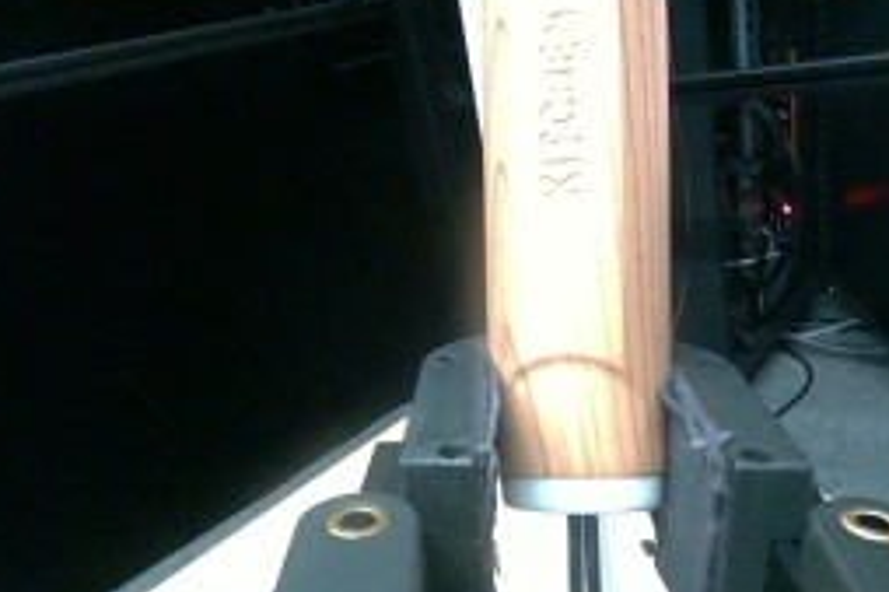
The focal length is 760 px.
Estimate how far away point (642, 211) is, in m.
0.096
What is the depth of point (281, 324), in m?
1.332
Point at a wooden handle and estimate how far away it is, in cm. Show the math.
Location: (575, 1)
Opposite edges: (488, 231), (667, 229)
Size in the image = √((667 − 488)² + (231 − 229)²) = 179 px
Real size ≈ 2.3 cm
Distance from the camera = focal length × real size / size in the image = 760 × 2.3 / 179 = 9.8 cm
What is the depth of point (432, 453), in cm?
7.7
